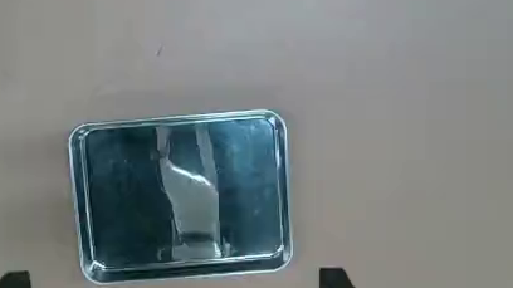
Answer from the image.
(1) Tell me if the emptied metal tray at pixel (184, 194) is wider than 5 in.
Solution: Yep
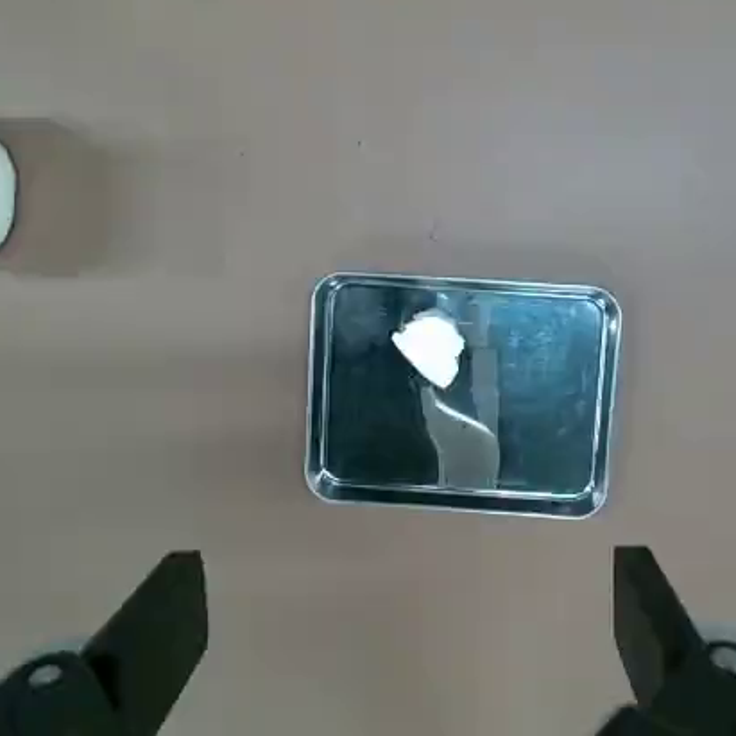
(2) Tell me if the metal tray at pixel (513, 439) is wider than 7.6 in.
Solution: Yep
